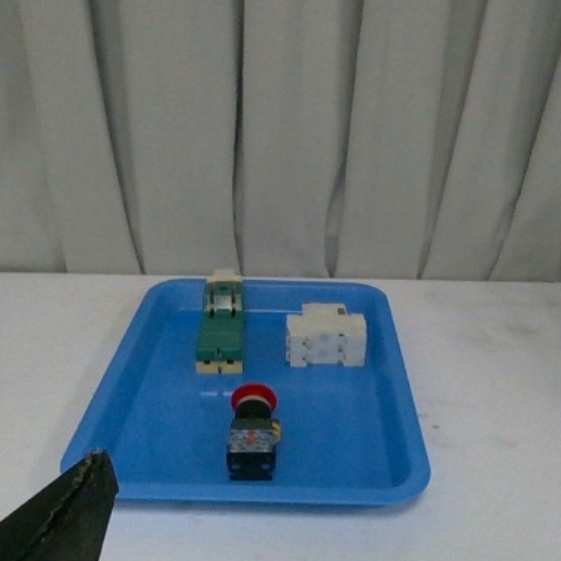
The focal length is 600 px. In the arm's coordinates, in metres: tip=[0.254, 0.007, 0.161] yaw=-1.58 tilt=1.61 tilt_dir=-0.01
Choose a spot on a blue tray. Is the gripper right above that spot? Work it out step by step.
Blue tray: at (161, 415)
Spot straight below the gripper: below the picture
Offset right in the picture ~ -0.118 m
Offset up in the picture ~ 0.349 m
Picture right, in the arm's axes = (cos(yaw), sin(yaw)) = (cos(-1.58), sin(-1.58)) = (-0.009, -1.000)
Picture up, in the arm's axes = (-sin(yaw), cos(yaw)) = (1.000, -0.009)
Move = offset right * picture right + offset up * picture up = -0.118 * (-0.009, -1.000) + 0.349 * (1.000, -0.009) = (0.350, 0.115) m
New position = tip + move = (0.254, 0.007) + (0.350, 0.115) = (0.604, 0.122) m
Length of the move = sqrt(0.350**2 + 0.115**2) = 0.368 m
Lined up (within 0.02 m)? 0.368 >= 0.02, so no
